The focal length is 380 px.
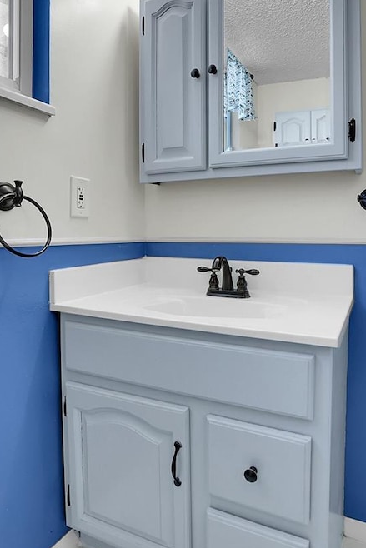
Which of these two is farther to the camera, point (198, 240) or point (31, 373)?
point (198, 240)

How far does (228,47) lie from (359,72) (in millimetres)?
463

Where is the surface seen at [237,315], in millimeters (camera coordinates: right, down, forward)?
(187, 134, 1328)

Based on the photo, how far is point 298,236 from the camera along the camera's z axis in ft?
4.47

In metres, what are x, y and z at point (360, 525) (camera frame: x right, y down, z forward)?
(0.61, 0.84, 1.39)

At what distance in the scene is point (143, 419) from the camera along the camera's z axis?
1.14 metres

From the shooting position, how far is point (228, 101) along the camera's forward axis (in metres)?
1.30

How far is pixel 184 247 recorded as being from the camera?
5.24 ft

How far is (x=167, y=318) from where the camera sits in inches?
41.3

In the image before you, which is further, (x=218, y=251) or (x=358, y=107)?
(x=218, y=251)

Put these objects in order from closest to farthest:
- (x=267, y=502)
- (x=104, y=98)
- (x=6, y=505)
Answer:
1. (x=267, y=502)
2. (x=6, y=505)
3. (x=104, y=98)

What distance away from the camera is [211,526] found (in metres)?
1.08

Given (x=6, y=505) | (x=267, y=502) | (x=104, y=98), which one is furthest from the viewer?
(x=104, y=98)

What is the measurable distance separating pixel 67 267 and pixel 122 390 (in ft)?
1.39

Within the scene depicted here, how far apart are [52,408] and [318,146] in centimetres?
118

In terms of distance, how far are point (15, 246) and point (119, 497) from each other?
2.56 feet

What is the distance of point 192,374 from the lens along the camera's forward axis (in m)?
1.04

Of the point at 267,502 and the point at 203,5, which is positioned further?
the point at 203,5

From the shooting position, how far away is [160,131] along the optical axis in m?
1.44

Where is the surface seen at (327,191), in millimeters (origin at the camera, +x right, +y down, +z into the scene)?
(507, -293, 1294)

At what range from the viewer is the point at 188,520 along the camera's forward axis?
1113mm

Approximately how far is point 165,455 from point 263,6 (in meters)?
1.45

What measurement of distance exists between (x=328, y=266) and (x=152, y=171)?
75 centimetres
